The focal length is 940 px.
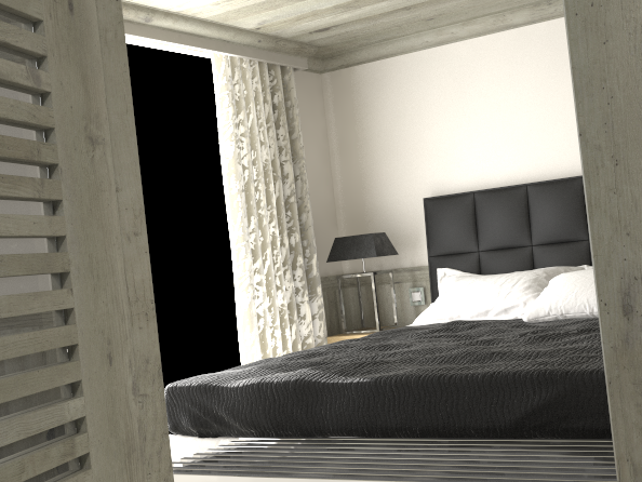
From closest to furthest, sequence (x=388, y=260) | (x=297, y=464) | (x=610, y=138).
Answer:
1. (x=610, y=138)
2. (x=297, y=464)
3. (x=388, y=260)

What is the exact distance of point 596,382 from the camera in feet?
10.3

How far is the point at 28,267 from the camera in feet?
5.37

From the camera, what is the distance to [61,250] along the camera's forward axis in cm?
177

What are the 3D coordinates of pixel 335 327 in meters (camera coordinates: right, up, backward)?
(0.11, -0.65, -7.11)

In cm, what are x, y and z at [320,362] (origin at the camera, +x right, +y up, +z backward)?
(0, -56, -440)

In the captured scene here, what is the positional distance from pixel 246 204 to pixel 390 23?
1545 millimetres

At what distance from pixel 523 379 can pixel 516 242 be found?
3057 millimetres

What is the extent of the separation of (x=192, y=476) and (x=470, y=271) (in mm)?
3472

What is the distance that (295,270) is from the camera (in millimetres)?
6593

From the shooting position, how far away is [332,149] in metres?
7.26

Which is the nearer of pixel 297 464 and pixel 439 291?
pixel 297 464

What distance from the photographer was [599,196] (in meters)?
1.11

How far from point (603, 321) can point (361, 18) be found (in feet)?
17.2

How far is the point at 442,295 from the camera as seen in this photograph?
6.10m

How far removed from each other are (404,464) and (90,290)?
161 cm

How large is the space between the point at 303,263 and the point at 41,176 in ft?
16.0

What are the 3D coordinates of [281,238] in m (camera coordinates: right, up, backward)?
(-0.26, 0.02, -6.51)

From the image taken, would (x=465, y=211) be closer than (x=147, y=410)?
No

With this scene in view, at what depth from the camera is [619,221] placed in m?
1.09

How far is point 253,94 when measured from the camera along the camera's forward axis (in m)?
6.39

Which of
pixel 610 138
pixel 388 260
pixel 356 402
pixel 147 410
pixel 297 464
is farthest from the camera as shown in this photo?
pixel 388 260

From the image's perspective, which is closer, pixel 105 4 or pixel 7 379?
pixel 7 379
